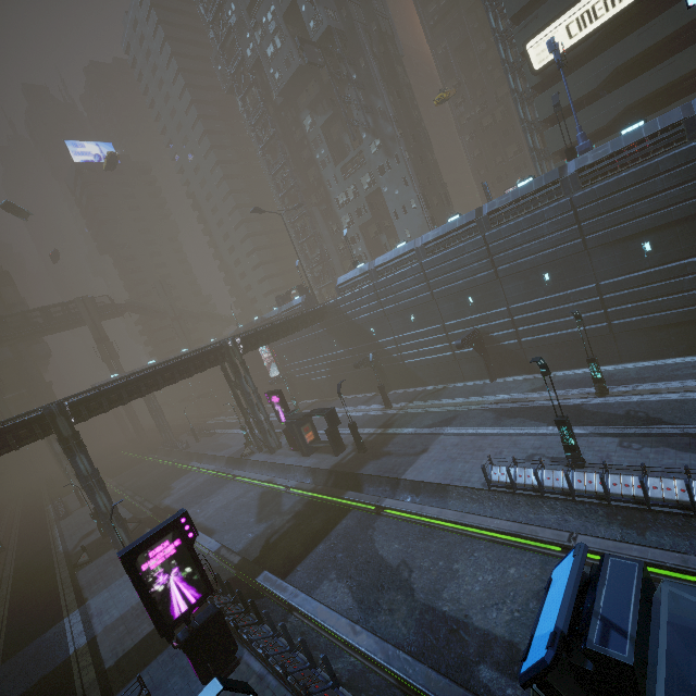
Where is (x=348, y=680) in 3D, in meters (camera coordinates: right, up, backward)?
(0.02, -11.05, -11.57)

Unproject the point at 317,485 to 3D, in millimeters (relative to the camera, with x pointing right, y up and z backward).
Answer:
(-2234, -9914, -25078)

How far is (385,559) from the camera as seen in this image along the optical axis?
54.7ft

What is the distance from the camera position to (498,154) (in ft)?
192

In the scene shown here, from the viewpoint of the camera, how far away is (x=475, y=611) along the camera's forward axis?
12.6 m

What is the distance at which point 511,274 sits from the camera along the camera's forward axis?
2672cm

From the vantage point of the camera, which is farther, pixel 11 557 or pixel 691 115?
pixel 11 557

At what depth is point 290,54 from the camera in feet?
151

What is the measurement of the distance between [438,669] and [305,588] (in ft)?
25.1

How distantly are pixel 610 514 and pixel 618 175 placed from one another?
64.3ft

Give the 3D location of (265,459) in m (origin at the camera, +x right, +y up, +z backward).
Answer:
(-7.92, -10.75, -33.56)

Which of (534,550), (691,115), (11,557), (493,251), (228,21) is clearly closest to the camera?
(534,550)

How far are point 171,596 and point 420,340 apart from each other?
27.6 meters

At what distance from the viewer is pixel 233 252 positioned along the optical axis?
7631cm

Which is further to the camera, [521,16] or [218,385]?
[218,385]

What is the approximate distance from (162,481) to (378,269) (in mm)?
37523

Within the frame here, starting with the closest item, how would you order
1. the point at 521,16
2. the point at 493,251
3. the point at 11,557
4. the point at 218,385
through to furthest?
1. the point at 493,251
2. the point at 521,16
3. the point at 11,557
4. the point at 218,385

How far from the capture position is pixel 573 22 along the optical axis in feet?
90.2

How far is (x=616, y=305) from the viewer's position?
23.0 metres

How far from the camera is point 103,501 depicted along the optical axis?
26.9 meters

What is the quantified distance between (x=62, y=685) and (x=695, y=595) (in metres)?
24.7

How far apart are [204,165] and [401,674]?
83507 millimetres
